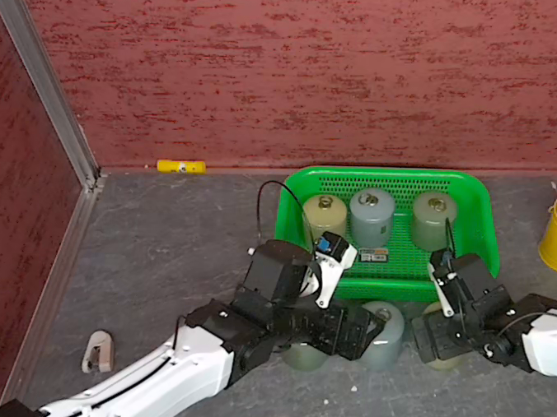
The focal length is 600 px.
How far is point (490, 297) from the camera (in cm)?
71.9
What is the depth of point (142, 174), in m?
1.24
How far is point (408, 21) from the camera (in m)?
1.00
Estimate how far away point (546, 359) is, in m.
0.62
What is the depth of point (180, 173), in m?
1.25
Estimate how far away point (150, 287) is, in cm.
106.1
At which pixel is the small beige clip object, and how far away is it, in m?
(99, 345), 0.960 m
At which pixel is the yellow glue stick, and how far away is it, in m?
(185, 166), 1.247 m
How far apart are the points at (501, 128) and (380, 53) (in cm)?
31.0
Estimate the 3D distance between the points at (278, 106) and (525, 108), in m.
0.47
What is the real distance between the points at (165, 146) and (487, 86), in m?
0.65
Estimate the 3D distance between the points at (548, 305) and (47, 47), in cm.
92.9
